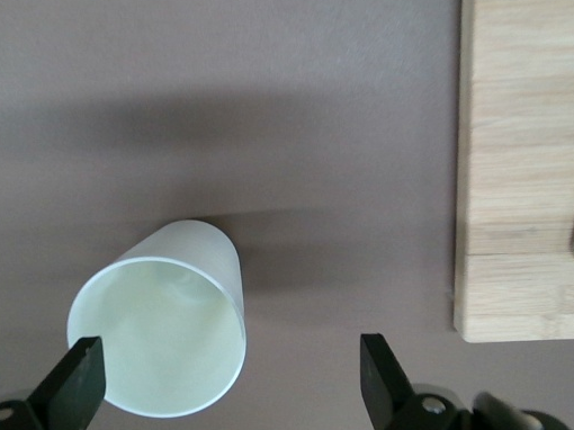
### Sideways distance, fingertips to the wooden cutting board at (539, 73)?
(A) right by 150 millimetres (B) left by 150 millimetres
(A)

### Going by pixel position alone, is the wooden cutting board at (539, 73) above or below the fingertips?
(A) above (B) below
(A)

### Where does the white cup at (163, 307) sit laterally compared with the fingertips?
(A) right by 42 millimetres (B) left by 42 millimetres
(B)

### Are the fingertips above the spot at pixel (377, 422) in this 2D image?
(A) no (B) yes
(B)

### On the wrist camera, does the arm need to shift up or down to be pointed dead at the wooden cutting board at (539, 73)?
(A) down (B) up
(B)

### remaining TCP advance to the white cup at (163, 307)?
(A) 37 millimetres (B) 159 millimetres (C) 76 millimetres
(C)

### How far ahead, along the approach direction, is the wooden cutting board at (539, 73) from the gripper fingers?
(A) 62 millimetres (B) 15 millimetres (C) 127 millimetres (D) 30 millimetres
(A)

